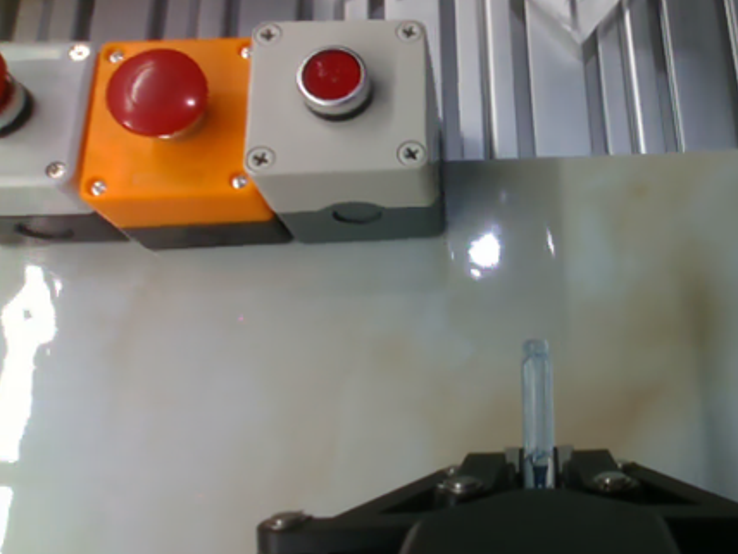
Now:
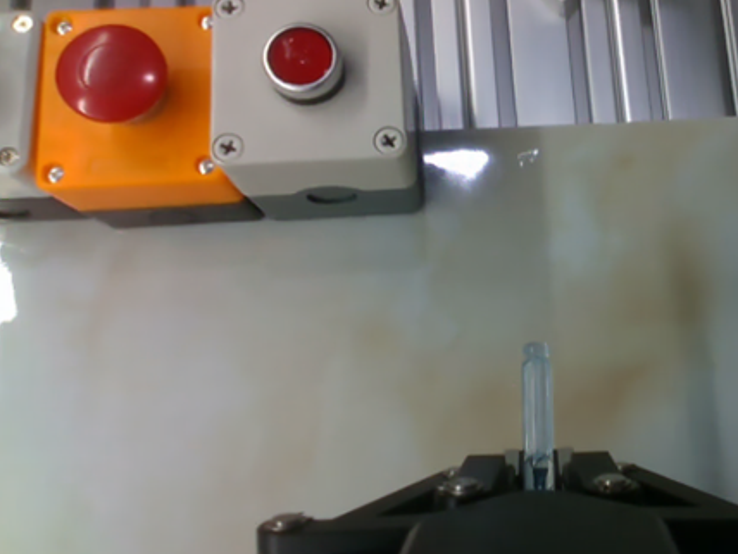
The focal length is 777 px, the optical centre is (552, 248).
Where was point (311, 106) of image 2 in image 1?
[340, 121]
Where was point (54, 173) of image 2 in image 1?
[97, 186]
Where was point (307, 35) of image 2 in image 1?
[339, 56]
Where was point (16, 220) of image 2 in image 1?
[58, 241]
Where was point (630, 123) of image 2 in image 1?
[645, 155]
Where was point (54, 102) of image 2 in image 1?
[102, 120]
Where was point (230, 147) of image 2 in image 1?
[262, 159]
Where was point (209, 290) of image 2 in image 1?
[236, 310]
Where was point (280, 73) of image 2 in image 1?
[312, 90]
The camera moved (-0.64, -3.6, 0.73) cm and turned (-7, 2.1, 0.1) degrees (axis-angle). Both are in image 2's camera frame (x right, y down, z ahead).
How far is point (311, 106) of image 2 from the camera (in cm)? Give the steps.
Same point in image 1: (340, 121)
Lens distortion: small
Corrected for the turn = (340, 121) rotated by (7, -2.1, -0.1) degrees = (302, 19)
Parallax in y = 19 - 106 = -87 px
Pixels from centre = 19 - 248 = -229 px
Depth = (focal length * move down - pixels from centre * move ahead) / parallax = (777 * (-3.6) - (-229) * 0.73) / (-87) = (-2797.2 - (-167.17)) / (-87) = -2630.03 / (-87) = 30.2 cm
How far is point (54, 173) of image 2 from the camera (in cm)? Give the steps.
Same point in image 1: (97, 186)
Lens distortion: small
Corrected for the turn = (97, 186) rotated by (7, -2.1, -0.1) degrees = (49, 87)
Parallax in y = 87 - 173 = -86 px
Pixels from centre = 87 - 248 = -161 px
Depth = (focal length * move down - pixels from centre * move ahead) / parallax = (777 * (-3.6) - (-161) * 0.73) / (-86) = (-2797.2 - (-117.53)) / (-86) = -2679.67 / (-86) = 31.2 cm
